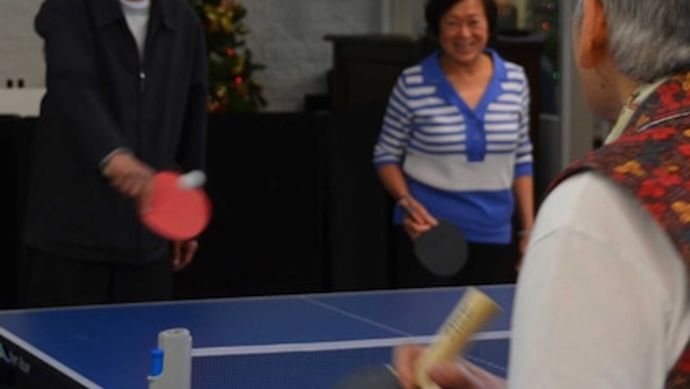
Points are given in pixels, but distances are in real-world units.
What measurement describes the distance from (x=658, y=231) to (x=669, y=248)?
0.01m

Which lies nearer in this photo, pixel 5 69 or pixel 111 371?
pixel 111 371

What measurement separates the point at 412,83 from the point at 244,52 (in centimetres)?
384

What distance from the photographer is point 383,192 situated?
22.6ft

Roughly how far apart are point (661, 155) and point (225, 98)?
22.1ft

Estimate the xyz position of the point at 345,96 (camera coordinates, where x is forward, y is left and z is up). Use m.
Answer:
(8.56, 0.00, 0.48)

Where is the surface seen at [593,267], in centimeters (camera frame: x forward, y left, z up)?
(125, -18, -5)

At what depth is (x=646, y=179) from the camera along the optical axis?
1.29 m

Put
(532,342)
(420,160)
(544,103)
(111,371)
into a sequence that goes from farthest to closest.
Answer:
(544,103) → (420,160) → (111,371) → (532,342)

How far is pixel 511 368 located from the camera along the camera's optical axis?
1.31 m

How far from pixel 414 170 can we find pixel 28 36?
4139 millimetres

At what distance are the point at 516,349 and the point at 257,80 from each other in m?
8.06

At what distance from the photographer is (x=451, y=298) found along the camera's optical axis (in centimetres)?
406

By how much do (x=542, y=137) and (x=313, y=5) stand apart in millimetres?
1872

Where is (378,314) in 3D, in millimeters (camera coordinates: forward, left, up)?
(3773, -72, -261)

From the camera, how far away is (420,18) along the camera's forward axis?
938 centimetres

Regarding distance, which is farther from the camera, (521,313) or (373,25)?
(373,25)

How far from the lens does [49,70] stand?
405 centimetres

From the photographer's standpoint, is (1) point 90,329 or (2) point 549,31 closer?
(1) point 90,329

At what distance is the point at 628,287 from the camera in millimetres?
1253

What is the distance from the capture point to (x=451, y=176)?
484 centimetres

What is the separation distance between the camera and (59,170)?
13.4ft

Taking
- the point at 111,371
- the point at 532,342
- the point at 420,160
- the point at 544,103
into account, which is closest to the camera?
the point at 532,342
